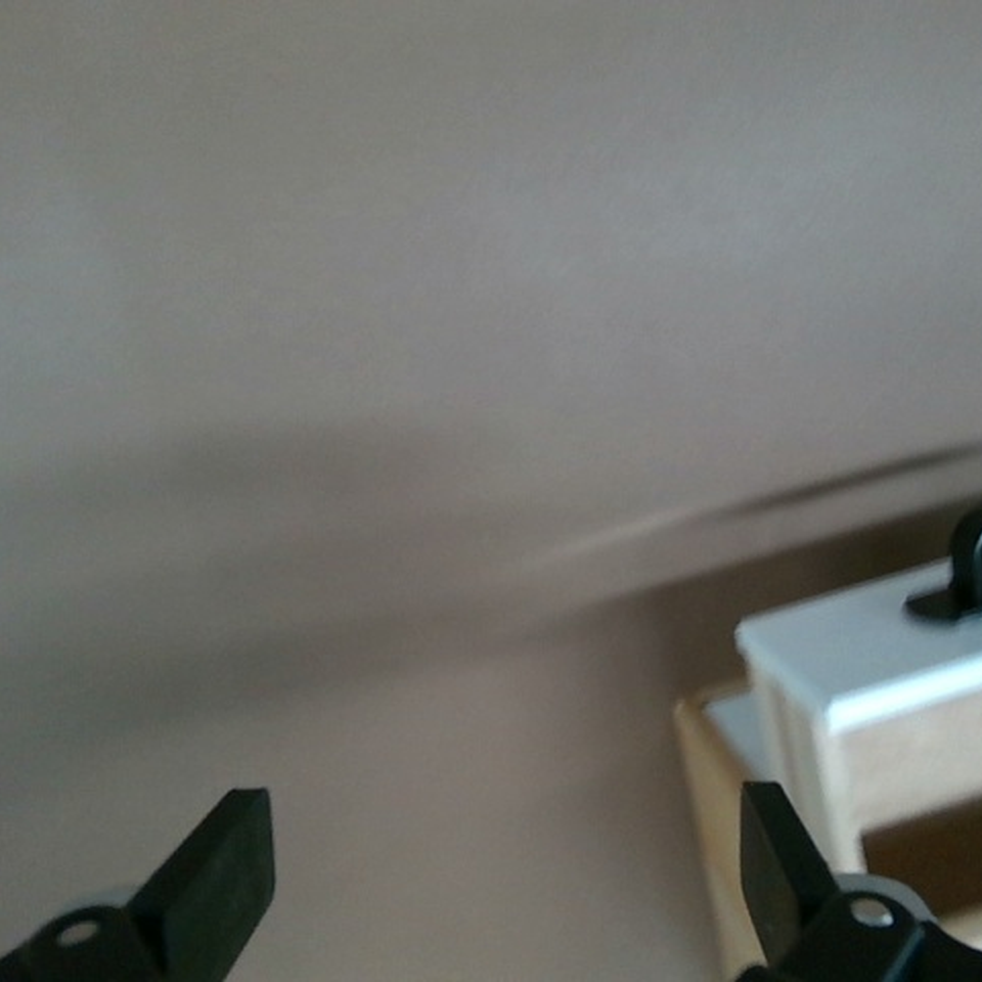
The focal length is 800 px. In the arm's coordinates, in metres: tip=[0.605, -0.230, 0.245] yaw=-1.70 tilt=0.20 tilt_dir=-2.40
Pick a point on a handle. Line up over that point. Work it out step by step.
Handle: at (974, 592)
Where the gripper would land: (463, 519)
Gap right in the image ≈ 0.181 m
Gap up in the image ≈ -0.004 m
Image right, in the arm's axes = (cos(yaw), sin(yaw)) = (cos(-1.70), sin(-1.70)) = (-0.129, -0.992)
Image up, in the arm's axes = (-sin(yaw), cos(yaw)) = (0.992, -0.129)
Move = gap right × image right + gap up × image up = 0.181 × (-0.129, -0.992) + (-0.004) × (0.992, -0.129) = (-0.027, -0.179) m
New position = tip + move = (0.605, -0.230) + (-0.027, -0.179) = (0.578, -0.409) m
Length of the move = √((-0.027)² + (-0.179)²) = 0.181 m
Lined up already (within 0.02 m)? 0.181 ≥ 0.02, so no
